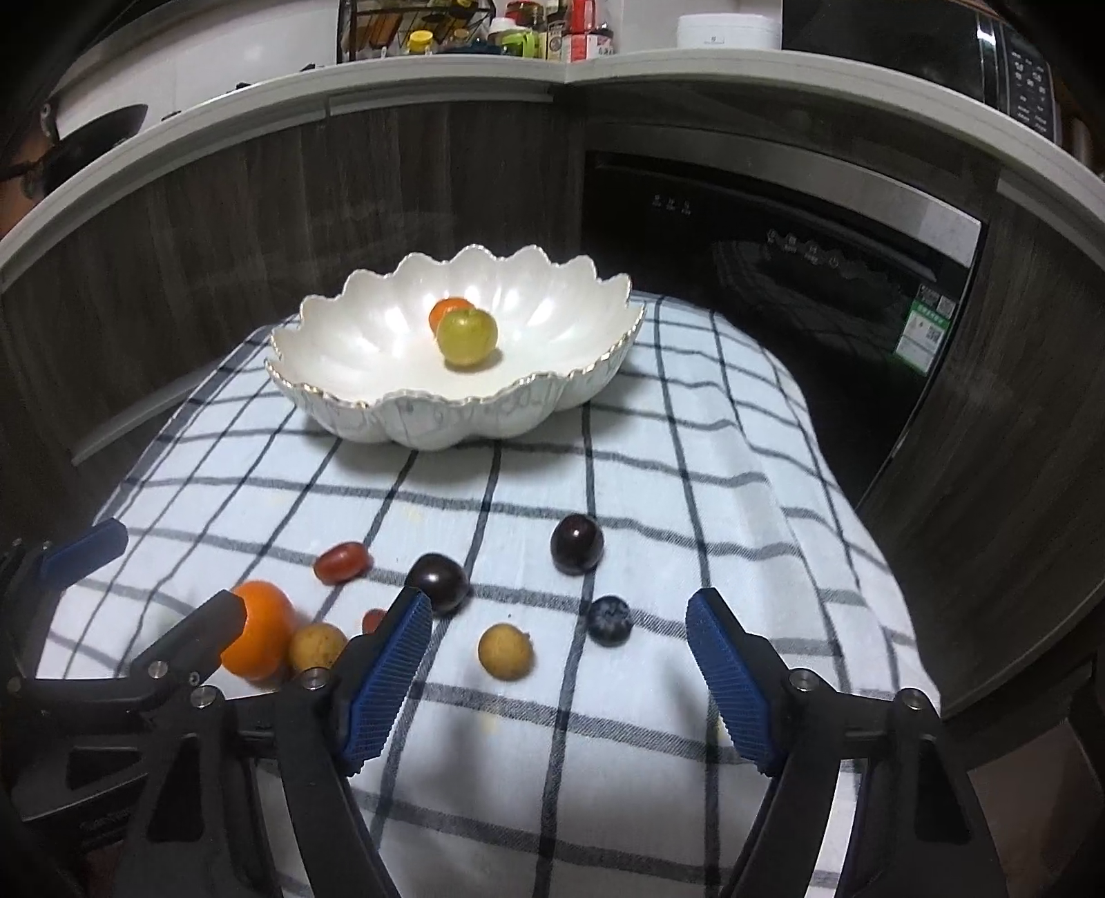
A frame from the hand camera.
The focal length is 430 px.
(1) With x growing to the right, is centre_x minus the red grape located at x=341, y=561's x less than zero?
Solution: no
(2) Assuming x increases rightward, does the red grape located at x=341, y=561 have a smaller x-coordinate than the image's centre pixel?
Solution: yes
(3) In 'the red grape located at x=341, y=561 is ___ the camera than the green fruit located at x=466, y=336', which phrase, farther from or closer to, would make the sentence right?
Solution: closer to
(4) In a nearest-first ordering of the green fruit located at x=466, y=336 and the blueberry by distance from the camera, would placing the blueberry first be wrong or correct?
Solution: correct
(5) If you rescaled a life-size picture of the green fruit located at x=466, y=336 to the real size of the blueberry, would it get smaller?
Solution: yes
